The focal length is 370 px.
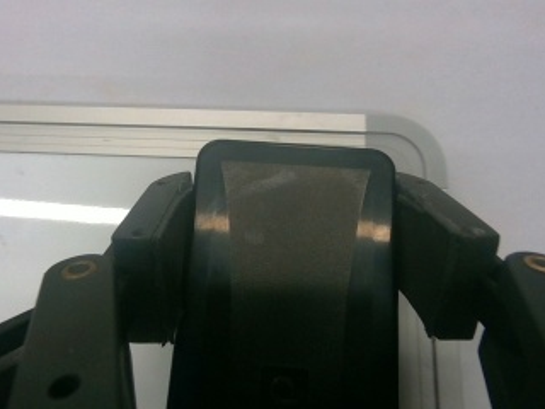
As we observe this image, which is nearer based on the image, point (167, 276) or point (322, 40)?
point (167, 276)

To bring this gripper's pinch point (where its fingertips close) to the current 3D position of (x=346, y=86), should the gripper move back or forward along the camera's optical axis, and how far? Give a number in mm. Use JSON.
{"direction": "forward", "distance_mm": 31}

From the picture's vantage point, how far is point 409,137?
0.12 meters

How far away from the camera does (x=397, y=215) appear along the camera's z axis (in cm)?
8.6

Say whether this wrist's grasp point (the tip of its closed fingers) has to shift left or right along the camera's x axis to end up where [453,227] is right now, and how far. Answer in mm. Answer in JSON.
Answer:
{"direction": "right", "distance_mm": 28}

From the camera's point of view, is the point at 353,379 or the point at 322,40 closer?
the point at 353,379

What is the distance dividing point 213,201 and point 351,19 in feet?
0.36

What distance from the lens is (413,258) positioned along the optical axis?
0.08m

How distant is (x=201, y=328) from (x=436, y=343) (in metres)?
0.07

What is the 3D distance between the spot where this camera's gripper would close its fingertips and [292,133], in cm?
3.3

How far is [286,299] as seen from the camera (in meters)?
0.08

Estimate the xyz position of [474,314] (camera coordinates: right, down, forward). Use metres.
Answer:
(0.039, 0.021, 0.073)

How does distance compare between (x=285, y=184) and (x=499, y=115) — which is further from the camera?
(x=499, y=115)

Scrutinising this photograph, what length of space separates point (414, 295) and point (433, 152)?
59 millimetres

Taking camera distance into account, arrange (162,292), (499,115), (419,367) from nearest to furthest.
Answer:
(162,292) → (419,367) → (499,115)

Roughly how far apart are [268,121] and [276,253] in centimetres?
6.0

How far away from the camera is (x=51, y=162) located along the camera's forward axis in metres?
0.12

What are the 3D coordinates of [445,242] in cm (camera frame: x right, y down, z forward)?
(3.2, 0.7, 7.0)

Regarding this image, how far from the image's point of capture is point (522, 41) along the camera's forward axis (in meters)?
0.15

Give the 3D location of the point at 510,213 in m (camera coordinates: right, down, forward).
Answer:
(0.083, 0.003, 0.132)

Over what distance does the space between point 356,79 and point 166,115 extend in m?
0.07

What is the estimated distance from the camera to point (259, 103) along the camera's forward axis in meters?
0.14

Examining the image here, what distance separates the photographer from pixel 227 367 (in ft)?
0.24

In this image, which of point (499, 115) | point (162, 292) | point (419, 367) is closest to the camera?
point (162, 292)

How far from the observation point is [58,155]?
125 mm

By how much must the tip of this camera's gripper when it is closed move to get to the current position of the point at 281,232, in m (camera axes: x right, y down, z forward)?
(-0.003, 0.000, -0.031)
